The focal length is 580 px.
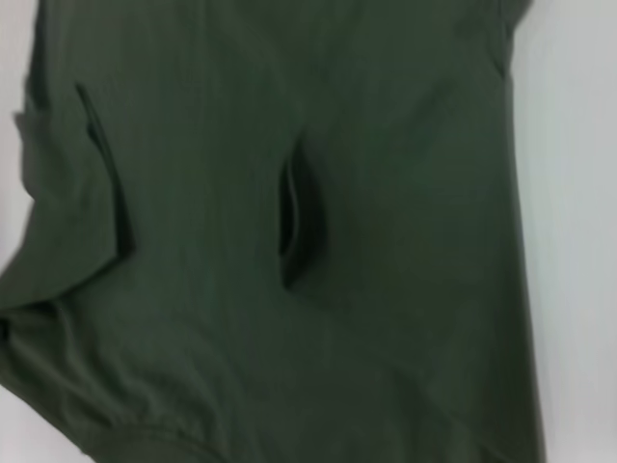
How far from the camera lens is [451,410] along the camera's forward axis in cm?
27.8

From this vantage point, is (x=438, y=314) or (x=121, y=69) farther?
(x=121, y=69)

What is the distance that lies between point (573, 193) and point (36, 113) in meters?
0.49

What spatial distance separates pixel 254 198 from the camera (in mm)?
377

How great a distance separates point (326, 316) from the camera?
0.33 meters

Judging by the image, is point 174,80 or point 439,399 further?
point 174,80

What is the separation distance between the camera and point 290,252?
12.91 inches

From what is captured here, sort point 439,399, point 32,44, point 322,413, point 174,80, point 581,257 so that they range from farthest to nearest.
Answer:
point 32,44 → point 174,80 → point 322,413 → point 439,399 → point 581,257

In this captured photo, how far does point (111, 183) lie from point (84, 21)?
0.17 metres

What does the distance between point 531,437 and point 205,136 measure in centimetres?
28.2

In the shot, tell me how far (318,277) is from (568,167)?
144 millimetres

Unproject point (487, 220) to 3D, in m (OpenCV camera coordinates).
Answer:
(0.081, -0.006, 0.273)

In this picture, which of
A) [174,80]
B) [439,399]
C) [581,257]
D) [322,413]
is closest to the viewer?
[581,257]

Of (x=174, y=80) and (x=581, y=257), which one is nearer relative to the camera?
(x=581, y=257)

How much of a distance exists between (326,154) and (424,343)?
122mm

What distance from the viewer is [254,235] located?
0.37m

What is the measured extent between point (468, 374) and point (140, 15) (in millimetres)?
389

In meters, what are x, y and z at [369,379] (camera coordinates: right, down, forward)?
(0.029, 0.077, 0.308)

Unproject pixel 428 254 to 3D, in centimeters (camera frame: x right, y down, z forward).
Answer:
(5.7, 1.0, 29.2)

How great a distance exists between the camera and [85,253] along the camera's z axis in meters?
0.50

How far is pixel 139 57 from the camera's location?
1.574ft

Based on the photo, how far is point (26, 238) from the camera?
1.841 ft

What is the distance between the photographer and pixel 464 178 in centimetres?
28.3
